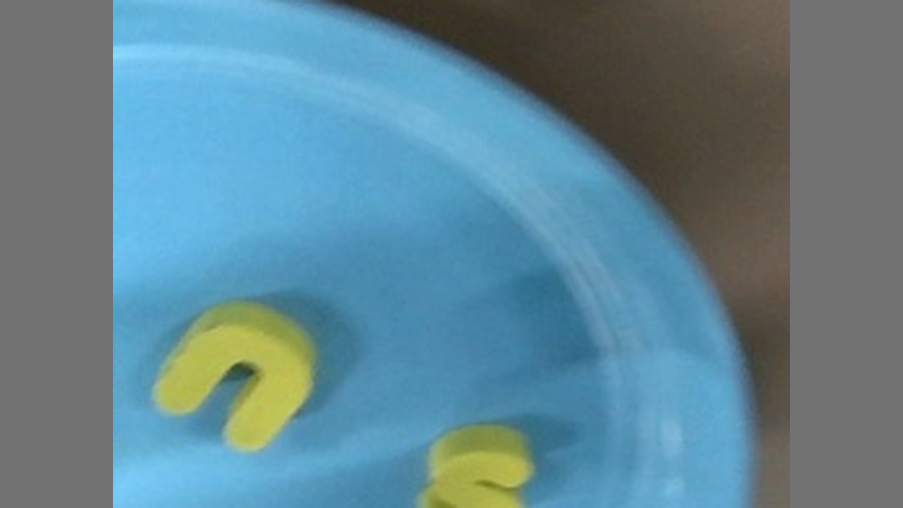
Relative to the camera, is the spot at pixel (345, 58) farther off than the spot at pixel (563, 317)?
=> no
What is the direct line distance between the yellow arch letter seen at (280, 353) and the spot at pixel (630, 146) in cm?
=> 7 cm
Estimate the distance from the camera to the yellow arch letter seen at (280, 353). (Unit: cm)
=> 18 cm
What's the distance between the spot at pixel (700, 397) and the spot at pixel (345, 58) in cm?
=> 9 cm
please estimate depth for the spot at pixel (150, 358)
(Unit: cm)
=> 19 cm
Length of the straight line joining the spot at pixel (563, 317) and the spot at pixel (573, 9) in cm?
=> 6 cm
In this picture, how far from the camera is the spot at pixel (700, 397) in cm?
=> 18 cm
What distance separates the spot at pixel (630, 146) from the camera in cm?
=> 18 cm
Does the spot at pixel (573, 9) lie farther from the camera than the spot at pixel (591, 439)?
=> no
